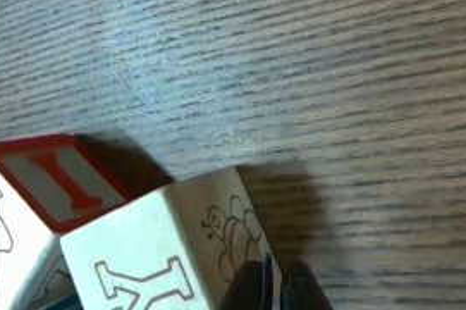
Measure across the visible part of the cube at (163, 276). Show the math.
Actual size ~ 3.9 cm
Edge pixels: (85, 307), (264, 238)
Size in pixels = sqrt((264 - 85)**2 + (307 - 238)**2) = 192 px
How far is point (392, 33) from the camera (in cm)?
11.5
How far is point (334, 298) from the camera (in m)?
0.12
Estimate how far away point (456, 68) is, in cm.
11.0
